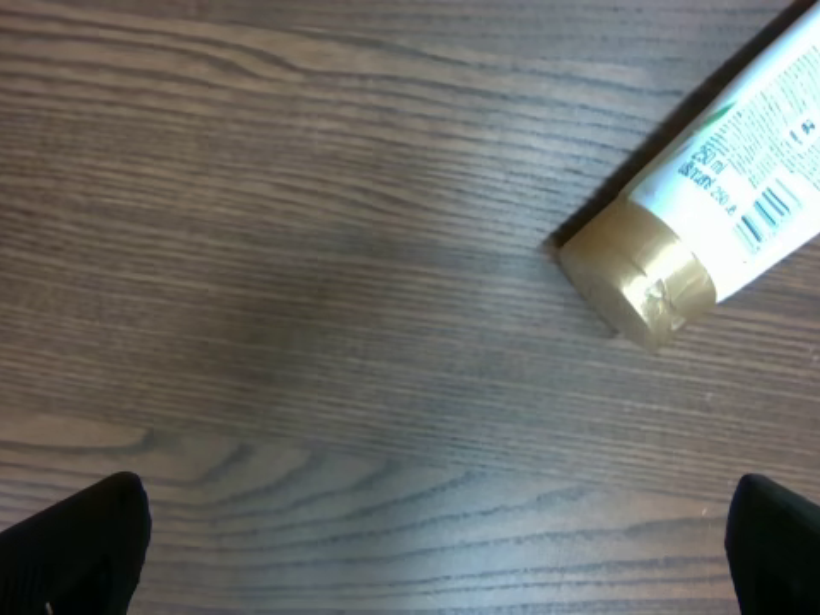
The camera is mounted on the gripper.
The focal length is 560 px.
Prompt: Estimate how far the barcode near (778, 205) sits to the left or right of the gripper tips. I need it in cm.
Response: 10.9 cm right

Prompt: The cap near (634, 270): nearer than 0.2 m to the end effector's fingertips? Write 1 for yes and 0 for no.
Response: 1

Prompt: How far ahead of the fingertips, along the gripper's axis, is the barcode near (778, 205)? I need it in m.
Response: 0.097 m

